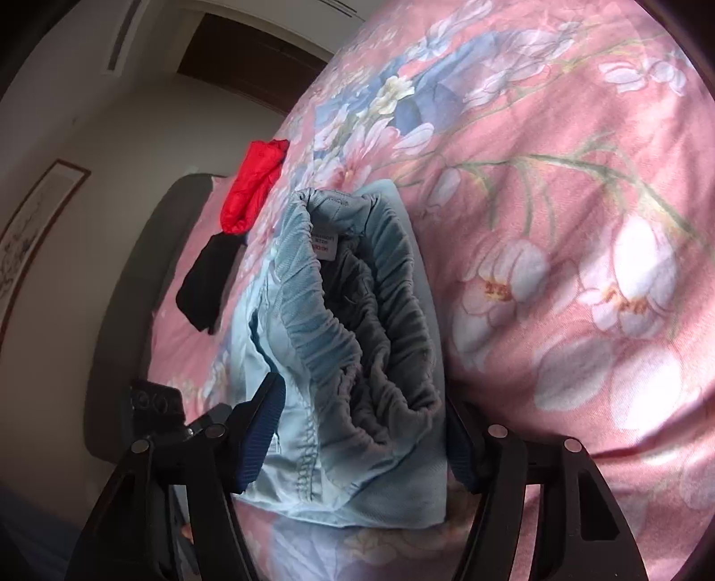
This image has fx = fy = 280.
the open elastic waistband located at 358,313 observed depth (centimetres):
12
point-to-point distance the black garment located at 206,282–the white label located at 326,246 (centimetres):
57
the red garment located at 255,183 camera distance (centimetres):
55
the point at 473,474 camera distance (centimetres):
6
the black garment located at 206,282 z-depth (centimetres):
58
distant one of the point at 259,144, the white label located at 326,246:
point at 259,144
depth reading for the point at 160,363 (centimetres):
76
